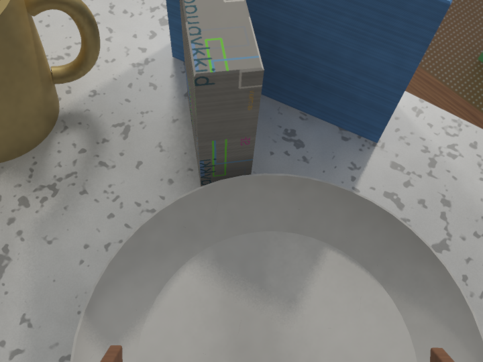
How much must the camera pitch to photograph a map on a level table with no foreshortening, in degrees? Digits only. 30
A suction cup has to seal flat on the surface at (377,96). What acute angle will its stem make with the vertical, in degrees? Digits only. 90
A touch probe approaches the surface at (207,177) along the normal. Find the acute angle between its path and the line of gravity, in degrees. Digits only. 90
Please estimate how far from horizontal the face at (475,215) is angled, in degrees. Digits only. 0
